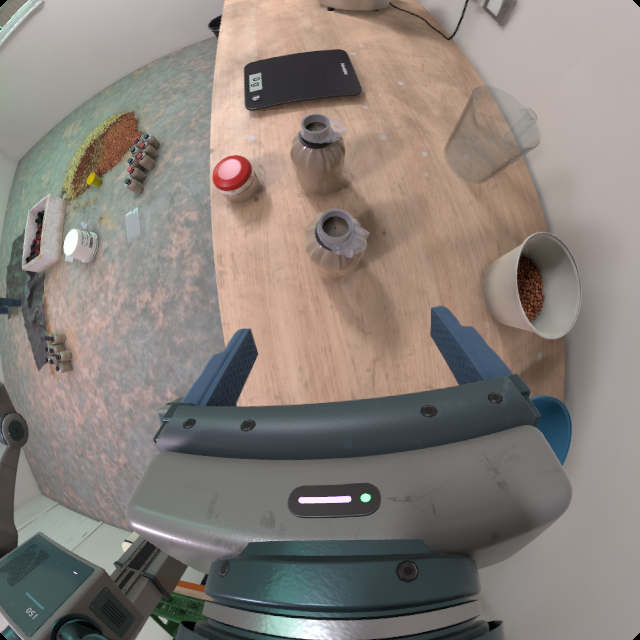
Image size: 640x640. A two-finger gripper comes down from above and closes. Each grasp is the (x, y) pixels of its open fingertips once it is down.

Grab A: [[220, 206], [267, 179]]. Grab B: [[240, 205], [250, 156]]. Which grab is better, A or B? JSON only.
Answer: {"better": "B", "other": "slips"}

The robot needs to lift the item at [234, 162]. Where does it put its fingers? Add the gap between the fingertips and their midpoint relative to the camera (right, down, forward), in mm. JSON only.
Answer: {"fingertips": [[214, 195], [259, 165]], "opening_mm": 83, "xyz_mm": [-127, -213, 360]}

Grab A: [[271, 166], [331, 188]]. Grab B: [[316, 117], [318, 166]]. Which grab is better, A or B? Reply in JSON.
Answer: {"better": "B", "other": "misses"}

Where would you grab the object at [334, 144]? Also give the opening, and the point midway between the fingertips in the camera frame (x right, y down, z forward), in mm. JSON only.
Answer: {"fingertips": [[282, 151], [354, 135]], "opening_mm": 89, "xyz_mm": [-1, -214, 276]}

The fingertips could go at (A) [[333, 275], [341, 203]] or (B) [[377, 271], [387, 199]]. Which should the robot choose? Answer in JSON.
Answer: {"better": "A", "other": "misses"}

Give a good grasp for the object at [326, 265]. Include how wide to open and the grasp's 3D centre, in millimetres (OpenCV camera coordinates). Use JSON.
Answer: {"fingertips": [[326, 275], [341, 201]], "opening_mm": 85, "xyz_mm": [15, -87, 276]}

